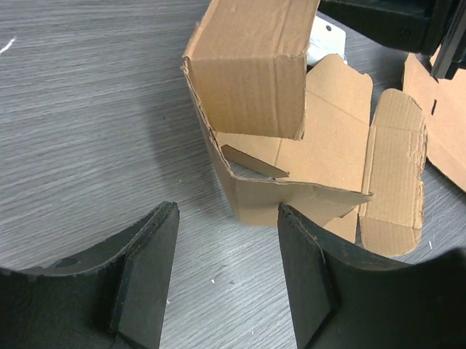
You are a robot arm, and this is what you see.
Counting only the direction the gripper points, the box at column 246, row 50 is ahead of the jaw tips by 42 mm.
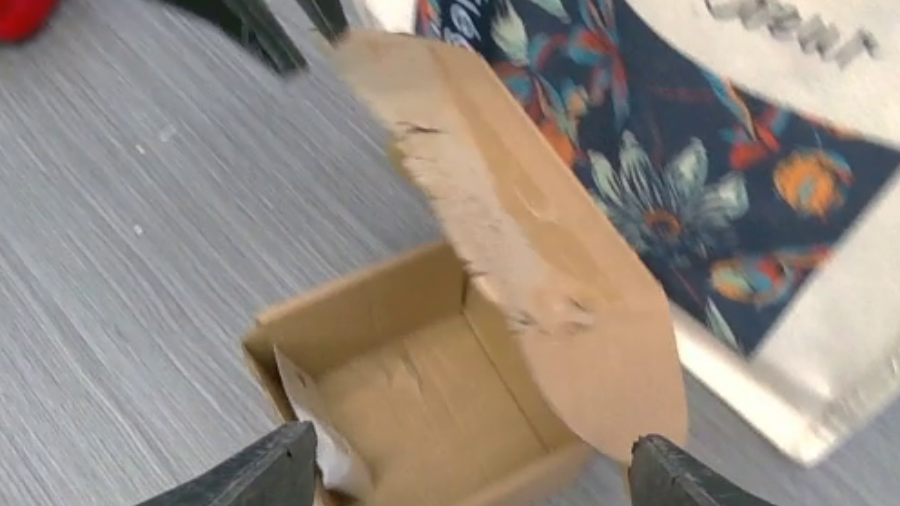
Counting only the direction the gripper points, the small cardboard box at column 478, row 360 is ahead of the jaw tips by 148 mm.
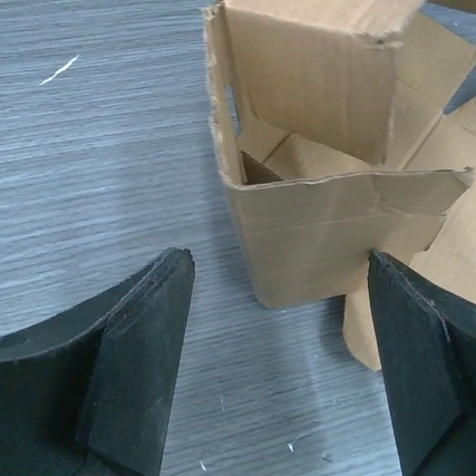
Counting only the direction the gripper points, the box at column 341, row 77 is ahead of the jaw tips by 25 mm.
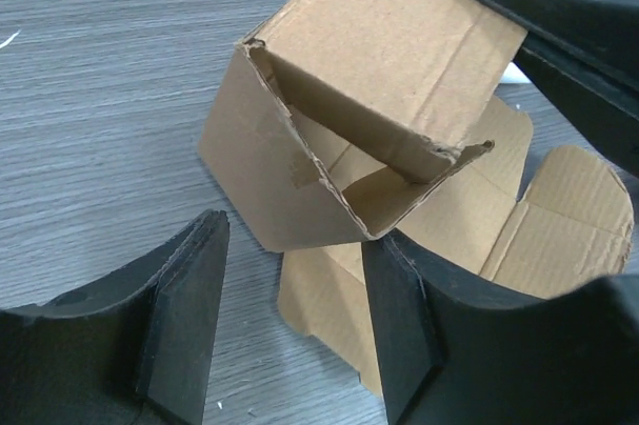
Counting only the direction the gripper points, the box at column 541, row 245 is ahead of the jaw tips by 34 mm.
